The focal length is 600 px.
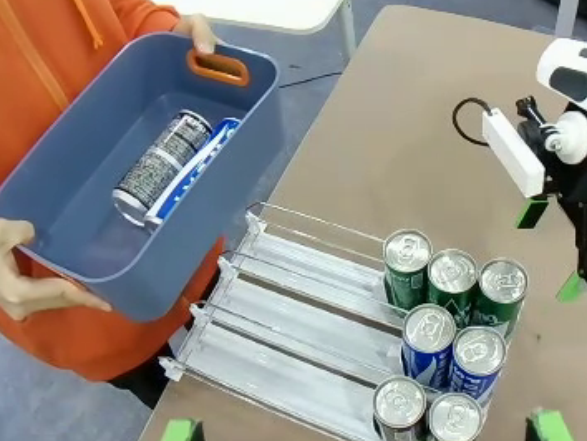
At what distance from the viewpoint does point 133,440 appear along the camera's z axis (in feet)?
5.25

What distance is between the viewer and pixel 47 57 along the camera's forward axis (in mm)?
585

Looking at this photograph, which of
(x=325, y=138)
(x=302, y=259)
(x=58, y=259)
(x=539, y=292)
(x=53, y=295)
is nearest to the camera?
(x=53, y=295)

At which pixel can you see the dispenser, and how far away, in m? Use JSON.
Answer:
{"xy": [289, 304], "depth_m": 0.748}

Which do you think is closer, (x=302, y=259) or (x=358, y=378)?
(x=358, y=378)

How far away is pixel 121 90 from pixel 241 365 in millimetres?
355

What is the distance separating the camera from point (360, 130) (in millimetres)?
899

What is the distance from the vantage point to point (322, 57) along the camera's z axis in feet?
7.77

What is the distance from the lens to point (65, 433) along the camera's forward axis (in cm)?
164.4

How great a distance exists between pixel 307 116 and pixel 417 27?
3.900 ft

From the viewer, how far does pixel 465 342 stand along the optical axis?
54.0cm

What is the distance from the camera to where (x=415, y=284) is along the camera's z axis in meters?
0.62

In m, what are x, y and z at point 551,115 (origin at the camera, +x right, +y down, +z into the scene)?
(0.397, -0.168, 0.857)

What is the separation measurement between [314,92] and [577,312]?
5.644ft

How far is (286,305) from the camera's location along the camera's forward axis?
29.42 inches

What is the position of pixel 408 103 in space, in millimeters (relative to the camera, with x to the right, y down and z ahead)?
(179, -185, 914)

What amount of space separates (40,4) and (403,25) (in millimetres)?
675
